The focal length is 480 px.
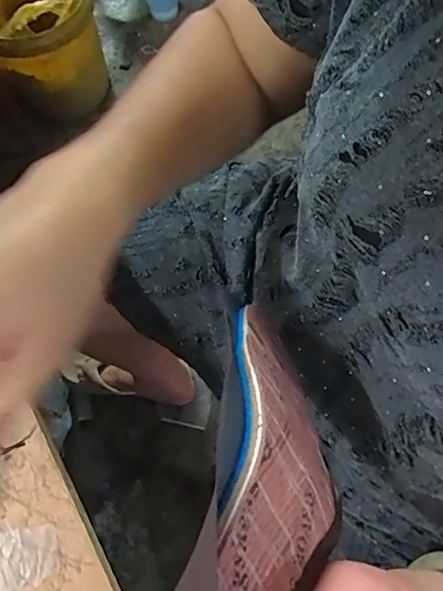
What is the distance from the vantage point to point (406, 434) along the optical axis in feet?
0.826

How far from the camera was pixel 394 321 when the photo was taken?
0.221 meters

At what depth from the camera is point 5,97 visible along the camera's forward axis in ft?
3.327

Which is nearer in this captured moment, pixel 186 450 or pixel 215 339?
pixel 215 339

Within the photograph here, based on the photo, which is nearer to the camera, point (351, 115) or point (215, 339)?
point (351, 115)

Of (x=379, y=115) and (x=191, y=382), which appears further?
(x=191, y=382)

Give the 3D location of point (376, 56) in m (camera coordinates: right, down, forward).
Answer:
(0.064, -0.098, 0.191)

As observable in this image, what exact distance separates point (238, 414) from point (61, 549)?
0.166 m

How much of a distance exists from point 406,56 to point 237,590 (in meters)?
0.202

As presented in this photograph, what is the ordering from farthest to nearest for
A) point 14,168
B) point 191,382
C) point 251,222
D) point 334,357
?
point 14,168, point 191,382, point 251,222, point 334,357

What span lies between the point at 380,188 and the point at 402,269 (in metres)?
0.036

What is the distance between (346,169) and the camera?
210mm

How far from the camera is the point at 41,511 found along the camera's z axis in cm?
30.0

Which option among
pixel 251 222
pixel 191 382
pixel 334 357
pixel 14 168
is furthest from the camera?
pixel 14 168

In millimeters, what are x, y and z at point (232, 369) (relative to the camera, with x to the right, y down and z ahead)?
(5, 32, 217)

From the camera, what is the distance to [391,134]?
19.3cm

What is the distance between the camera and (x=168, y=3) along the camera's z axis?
4.053 feet

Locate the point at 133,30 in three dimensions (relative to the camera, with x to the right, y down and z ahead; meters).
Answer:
(-0.245, -0.740, 1.295)

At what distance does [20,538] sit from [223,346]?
0.799ft

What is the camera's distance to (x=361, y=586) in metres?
0.194

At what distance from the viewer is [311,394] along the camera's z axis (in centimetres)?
33.6

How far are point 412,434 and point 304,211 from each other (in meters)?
0.124

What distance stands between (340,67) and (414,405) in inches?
6.64
